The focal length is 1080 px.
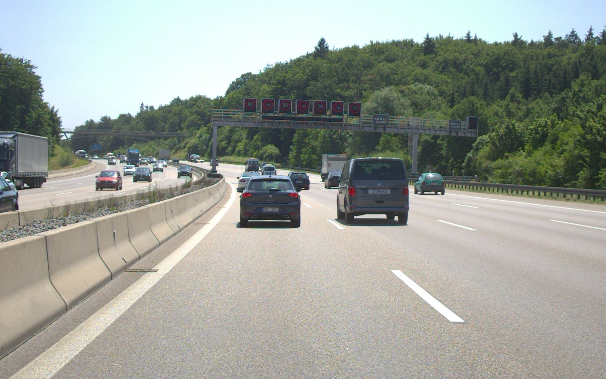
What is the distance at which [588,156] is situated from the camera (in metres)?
78.0

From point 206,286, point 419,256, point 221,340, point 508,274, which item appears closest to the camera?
point 221,340

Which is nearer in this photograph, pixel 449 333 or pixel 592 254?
pixel 449 333

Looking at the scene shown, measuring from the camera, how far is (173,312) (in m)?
11.7

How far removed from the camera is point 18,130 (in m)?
77.7

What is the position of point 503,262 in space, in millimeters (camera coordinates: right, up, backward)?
(3462, -1297, -18438)

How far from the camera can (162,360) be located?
28.6 feet

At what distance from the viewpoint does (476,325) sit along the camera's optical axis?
1075 cm

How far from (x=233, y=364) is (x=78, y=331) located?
2.20 m

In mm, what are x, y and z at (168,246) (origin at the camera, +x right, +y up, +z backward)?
(-2608, -1199, -21317)

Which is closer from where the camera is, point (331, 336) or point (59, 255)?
point (331, 336)

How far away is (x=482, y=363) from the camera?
8.70 meters

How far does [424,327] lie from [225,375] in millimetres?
3139

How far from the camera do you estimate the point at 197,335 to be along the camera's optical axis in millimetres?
10063

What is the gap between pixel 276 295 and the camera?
13.4 metres

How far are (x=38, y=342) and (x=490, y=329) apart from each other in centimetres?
425

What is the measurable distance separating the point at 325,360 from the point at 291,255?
10969 mm

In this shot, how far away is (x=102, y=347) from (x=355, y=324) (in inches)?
109

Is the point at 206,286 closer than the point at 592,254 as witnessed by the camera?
Yes

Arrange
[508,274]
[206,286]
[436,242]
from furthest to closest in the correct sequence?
[436,242] > [508,274] > [206,286]

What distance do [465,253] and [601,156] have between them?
55.1 metres

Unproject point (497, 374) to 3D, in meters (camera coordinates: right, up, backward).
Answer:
(1.49, -1.42, -8.19)

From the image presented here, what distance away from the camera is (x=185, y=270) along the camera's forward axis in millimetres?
16503
